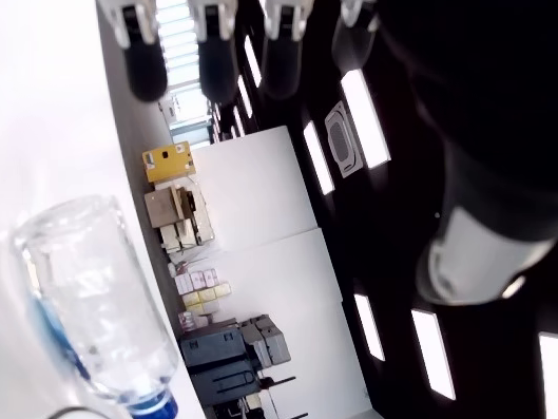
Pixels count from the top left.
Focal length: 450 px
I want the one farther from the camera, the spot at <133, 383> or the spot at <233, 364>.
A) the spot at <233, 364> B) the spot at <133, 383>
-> A) the spot at <233, 364>
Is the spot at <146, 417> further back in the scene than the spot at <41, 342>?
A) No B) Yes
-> B) Yes
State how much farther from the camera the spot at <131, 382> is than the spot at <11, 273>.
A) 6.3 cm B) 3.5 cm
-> B) 3.5 cm
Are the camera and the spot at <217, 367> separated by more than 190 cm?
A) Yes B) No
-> A) Yes
